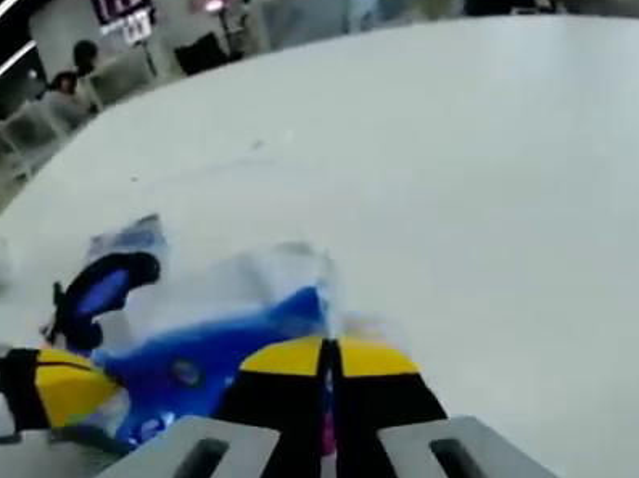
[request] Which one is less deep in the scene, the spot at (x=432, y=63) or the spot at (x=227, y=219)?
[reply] The spot at (x=227, y=219).
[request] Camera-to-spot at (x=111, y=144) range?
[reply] 609 millimetres.
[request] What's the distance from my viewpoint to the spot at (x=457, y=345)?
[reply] 176 millimetres.
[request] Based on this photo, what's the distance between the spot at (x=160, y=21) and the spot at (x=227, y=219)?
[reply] 2761 millimetres.
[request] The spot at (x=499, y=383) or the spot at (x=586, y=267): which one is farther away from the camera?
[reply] The spot at (x=586, y=267).
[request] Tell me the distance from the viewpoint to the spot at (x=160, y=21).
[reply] 2120 millimetres.
